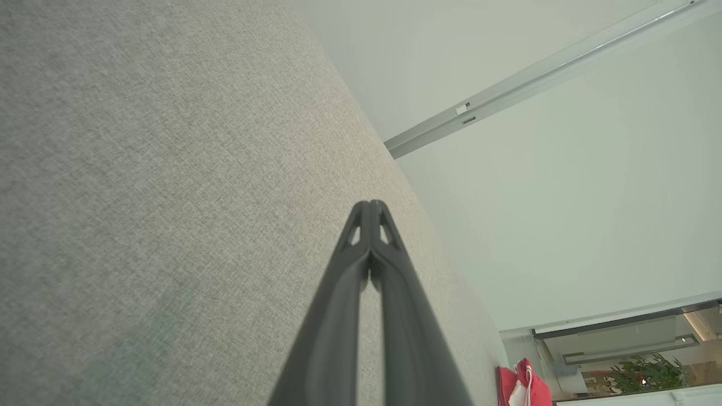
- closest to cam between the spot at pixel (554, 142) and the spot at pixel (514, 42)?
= spot at pixel (514, 42)
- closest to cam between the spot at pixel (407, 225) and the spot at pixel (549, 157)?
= spot at pixel (407, 225)
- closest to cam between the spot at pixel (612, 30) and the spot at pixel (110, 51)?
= spot at pixel (110, 51)
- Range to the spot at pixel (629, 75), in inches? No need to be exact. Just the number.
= 23
